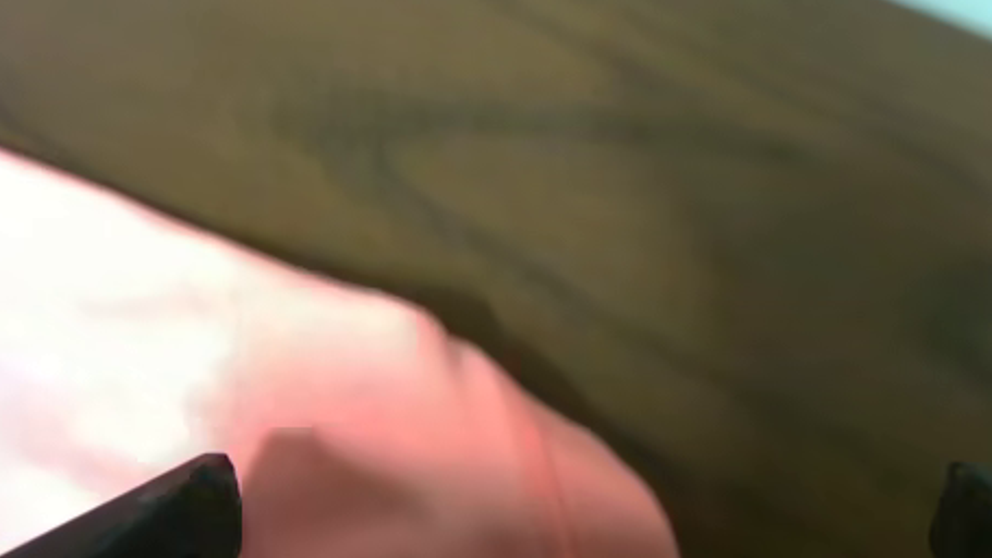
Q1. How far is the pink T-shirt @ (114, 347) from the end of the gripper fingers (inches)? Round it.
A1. approx 3 inches

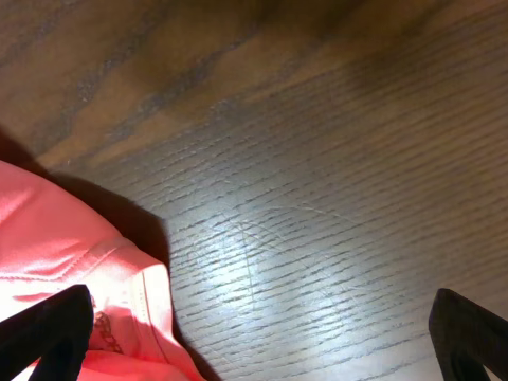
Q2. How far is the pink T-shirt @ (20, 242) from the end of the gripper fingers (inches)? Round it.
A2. approx 4 inches

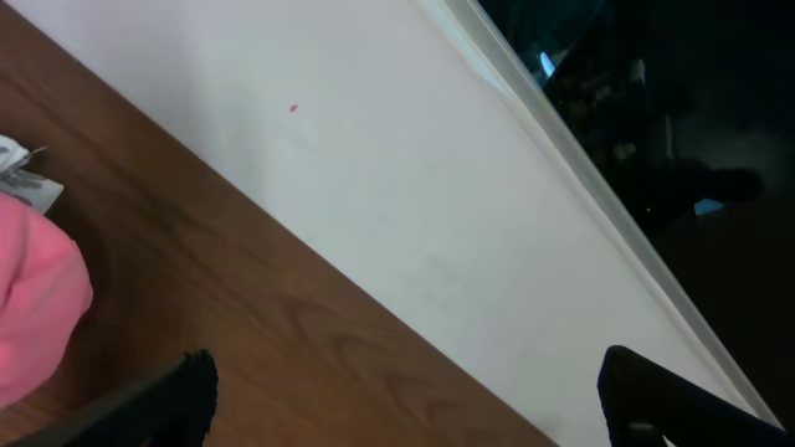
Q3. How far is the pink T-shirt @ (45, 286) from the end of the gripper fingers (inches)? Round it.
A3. approx 12 inches

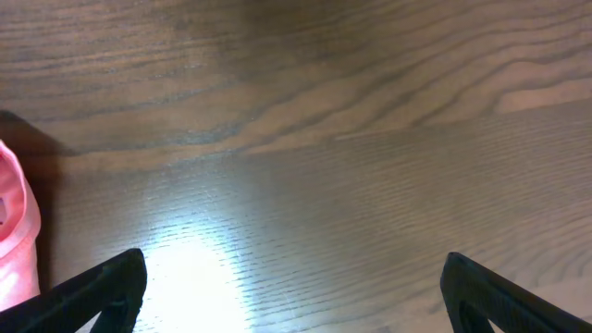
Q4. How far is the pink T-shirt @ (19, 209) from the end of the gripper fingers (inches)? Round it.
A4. approx 8 inches

